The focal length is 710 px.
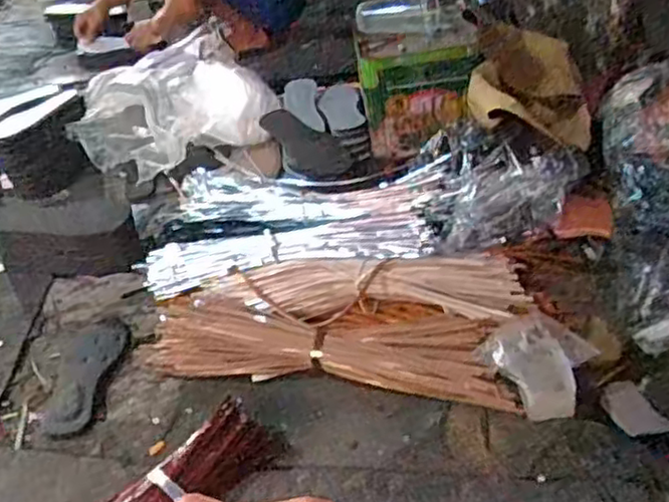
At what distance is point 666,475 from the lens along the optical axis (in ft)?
2.700

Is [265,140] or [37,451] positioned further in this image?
[265,140]

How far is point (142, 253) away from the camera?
1301 millimetres

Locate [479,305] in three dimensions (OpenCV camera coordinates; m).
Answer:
(0.216, 0.082, 1.051)

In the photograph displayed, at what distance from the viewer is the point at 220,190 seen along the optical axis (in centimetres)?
143.8

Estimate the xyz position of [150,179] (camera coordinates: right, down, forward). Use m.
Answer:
(-0.372, -0.145, 1.424)

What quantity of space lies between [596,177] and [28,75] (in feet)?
5.229

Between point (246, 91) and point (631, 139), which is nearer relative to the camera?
point (631, 139)

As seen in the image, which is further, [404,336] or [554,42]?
[554,42]

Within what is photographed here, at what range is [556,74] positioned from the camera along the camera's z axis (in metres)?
1.399

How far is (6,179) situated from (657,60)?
1.295 meters

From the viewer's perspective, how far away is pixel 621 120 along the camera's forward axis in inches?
42.47

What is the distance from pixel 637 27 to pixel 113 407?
3.345 feet

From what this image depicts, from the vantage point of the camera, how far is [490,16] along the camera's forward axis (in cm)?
182.6

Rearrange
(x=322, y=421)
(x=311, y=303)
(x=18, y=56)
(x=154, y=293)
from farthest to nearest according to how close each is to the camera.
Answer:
(x=18, y=56)
(x=154, y=293)
(x=311, y=303)
(x=322, y=421)

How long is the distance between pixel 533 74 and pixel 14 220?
3.650 feet

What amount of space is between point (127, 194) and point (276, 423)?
0.711 metres

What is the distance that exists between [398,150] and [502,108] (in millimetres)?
332

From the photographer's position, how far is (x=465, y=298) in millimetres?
1063

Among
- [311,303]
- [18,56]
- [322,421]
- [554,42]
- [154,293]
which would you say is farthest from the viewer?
[18,56]

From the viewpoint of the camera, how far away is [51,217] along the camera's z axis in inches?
57.04

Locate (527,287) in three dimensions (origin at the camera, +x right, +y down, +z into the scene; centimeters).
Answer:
(29.4, 5.6, 107.3)

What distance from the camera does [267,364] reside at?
1024mm
